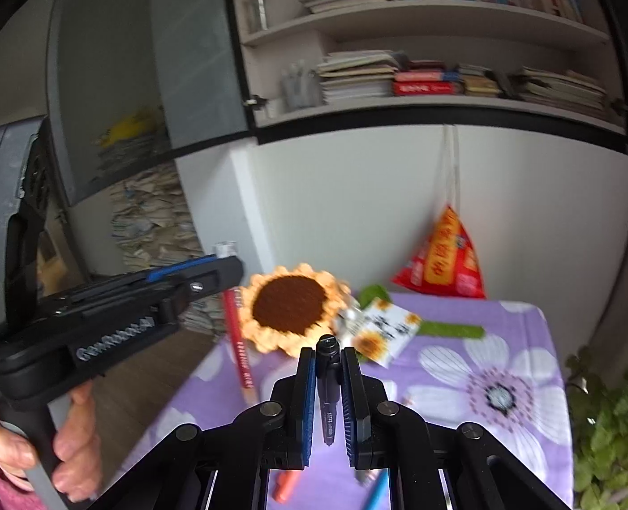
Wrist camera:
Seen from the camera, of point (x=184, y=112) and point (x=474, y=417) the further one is point (x=184, y=112).
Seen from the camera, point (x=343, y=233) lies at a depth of 73.3 centimetres.
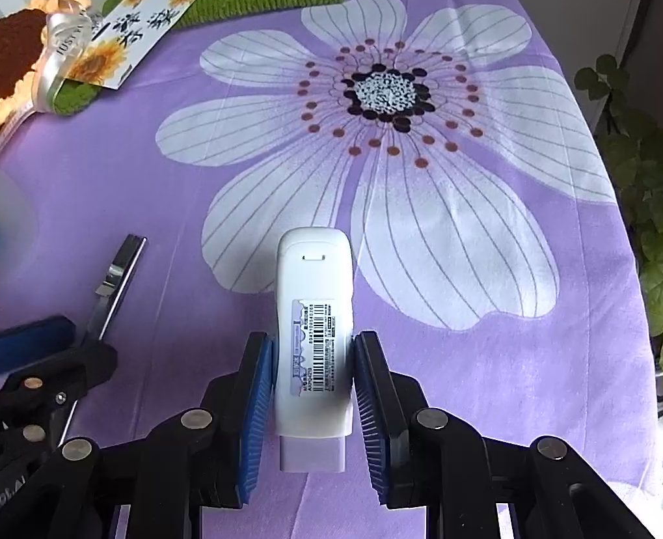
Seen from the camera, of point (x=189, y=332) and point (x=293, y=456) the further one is point (x=189, y=332).
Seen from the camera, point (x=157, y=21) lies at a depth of 23.4 centimetres.
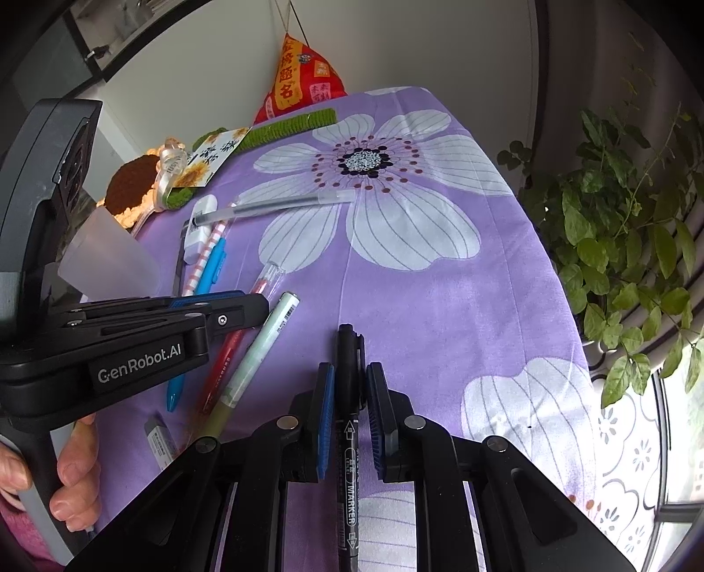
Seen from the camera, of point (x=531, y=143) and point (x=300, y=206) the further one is point (x=531, y=143).
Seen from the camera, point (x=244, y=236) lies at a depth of 21.0 centimetres.
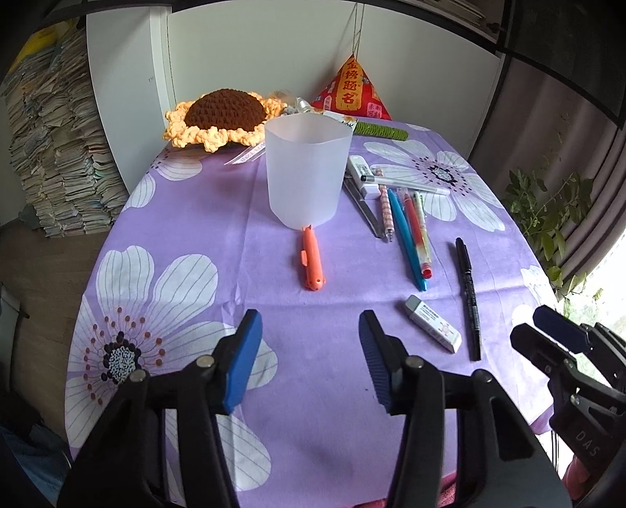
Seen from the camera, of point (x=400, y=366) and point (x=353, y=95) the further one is point (x=353, y=95).
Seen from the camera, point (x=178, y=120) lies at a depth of 29.1 centimetres.
